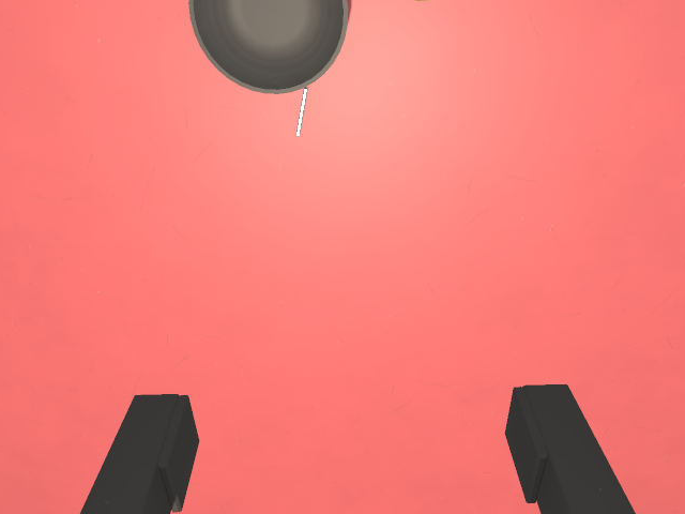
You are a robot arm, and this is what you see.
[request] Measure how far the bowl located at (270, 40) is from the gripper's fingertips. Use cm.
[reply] 34 centimetres
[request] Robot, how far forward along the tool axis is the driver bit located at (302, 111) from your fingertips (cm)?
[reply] 33 centimetres
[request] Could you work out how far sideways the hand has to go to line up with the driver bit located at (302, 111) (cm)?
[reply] left: 3 centimetres
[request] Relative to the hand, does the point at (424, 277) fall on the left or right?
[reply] right
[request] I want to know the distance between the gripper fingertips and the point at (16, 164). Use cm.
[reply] 45 centimetres
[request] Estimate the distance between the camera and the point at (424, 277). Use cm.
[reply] 49 centimetres
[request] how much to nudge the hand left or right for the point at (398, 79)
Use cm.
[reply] right: 4 centimetres
